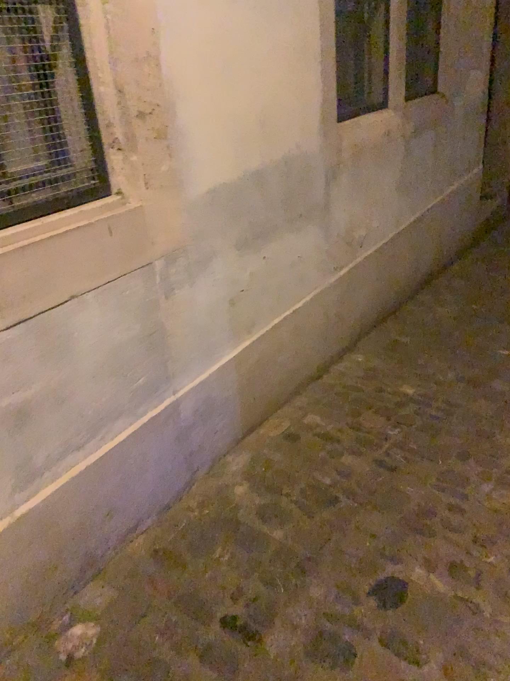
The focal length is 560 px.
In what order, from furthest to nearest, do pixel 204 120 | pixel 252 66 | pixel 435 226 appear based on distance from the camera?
pixel 435 226 > pixel 252 66 > pixel 204 120

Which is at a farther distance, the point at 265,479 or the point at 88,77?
the point at 265,479

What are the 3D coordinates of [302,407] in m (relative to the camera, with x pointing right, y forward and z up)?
(0.20, 2.35, -0.31)

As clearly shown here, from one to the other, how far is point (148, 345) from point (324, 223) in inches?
43.9

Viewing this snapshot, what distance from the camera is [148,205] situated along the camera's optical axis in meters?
1.52

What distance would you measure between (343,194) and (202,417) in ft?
4.09

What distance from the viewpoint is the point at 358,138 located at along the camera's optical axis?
8.56 ft

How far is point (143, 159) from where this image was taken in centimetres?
148

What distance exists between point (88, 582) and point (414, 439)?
4.07ft

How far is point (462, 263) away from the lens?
4.22m

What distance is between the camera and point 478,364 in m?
2.67

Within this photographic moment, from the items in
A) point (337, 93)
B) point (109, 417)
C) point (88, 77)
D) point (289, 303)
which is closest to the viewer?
point (88, 77)

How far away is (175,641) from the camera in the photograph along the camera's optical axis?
4.55 ft

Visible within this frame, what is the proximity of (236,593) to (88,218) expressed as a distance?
1048mm

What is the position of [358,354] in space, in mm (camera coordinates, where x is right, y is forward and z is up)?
(520, 2803, -103)

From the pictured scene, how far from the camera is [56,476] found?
1.41 metres

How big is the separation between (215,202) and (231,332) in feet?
1.50

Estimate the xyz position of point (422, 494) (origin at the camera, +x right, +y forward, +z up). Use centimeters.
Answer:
(54, 182, -52)

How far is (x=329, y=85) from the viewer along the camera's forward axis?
7.50 feet

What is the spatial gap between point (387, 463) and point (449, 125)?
265 cm

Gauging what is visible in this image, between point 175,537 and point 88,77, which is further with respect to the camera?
point 175,537

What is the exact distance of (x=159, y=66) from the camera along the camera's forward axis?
1444 millimetres
